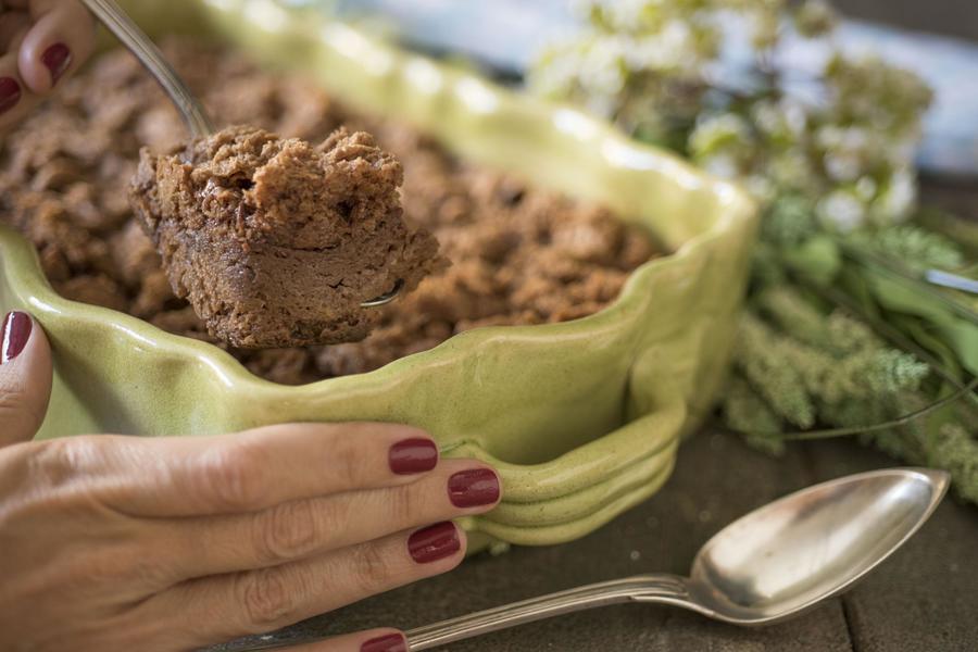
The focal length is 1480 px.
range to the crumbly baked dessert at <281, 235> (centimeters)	31.0
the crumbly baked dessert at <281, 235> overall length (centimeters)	6.8
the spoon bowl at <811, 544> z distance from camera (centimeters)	35.4
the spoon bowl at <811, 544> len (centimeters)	6.7
